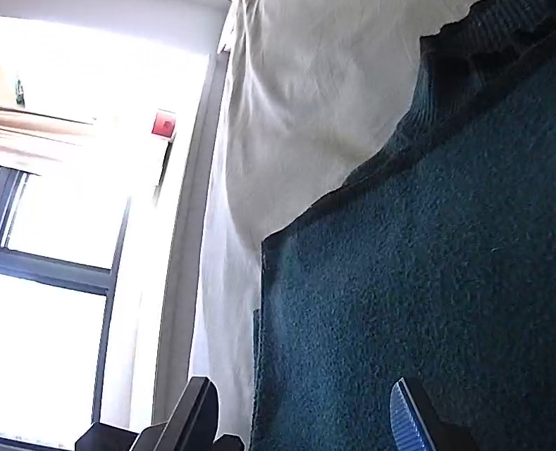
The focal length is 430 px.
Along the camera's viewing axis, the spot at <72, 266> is 87.3 in out.
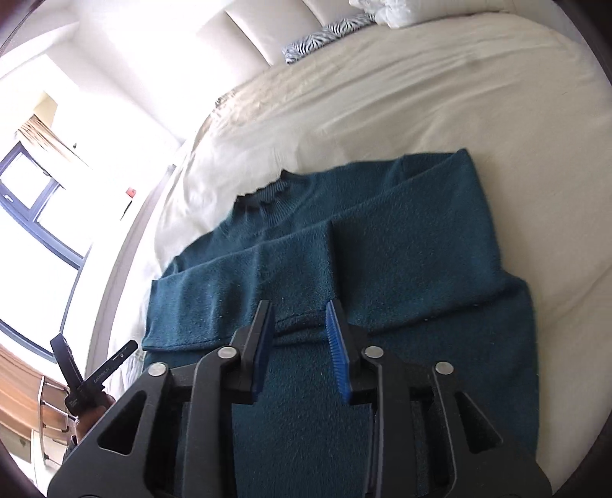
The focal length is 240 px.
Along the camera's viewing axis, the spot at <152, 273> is 19.9 in out.
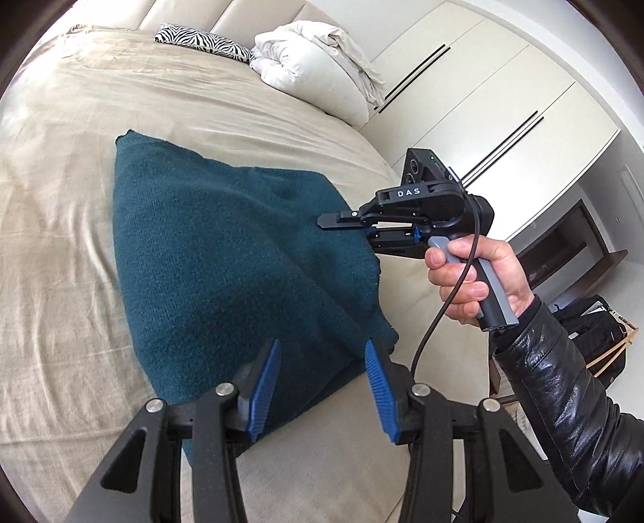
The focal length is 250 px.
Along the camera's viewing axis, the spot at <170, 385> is 4.3 in out.
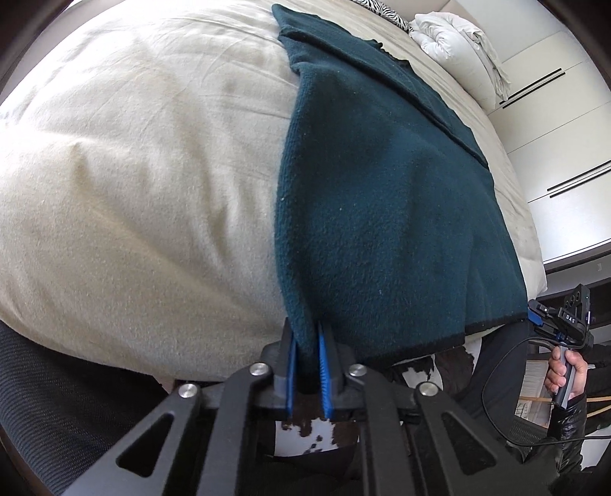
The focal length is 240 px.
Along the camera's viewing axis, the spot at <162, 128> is 4.2 in out.
